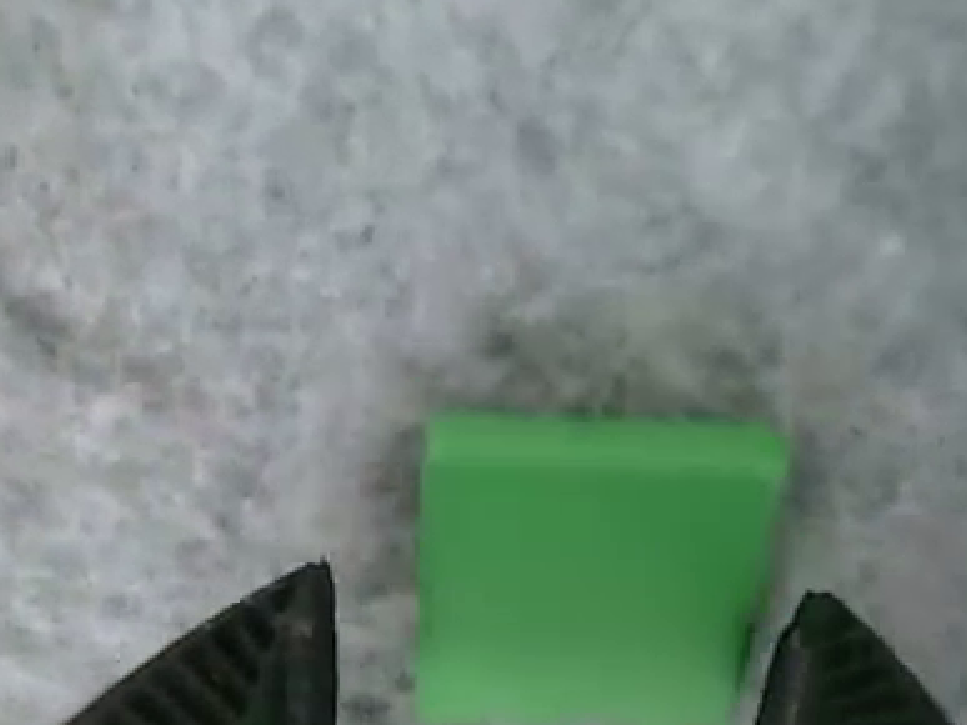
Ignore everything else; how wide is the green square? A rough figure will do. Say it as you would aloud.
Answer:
Thirty-five millimetres
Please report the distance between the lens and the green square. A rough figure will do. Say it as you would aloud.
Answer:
One hundred thirteen millimetres
